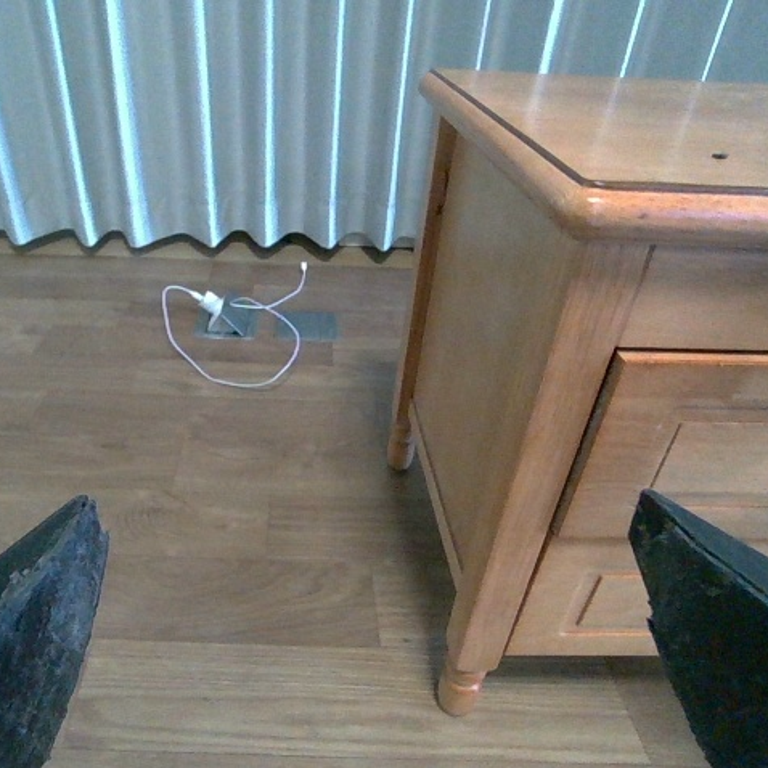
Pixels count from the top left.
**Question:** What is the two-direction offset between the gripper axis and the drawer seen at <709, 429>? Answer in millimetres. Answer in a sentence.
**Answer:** You'd move 252 millimeters right and 151 millimeters down.

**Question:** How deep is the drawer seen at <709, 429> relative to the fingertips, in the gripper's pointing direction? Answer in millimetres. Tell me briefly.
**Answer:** 259 millimeters in the pointing direction.

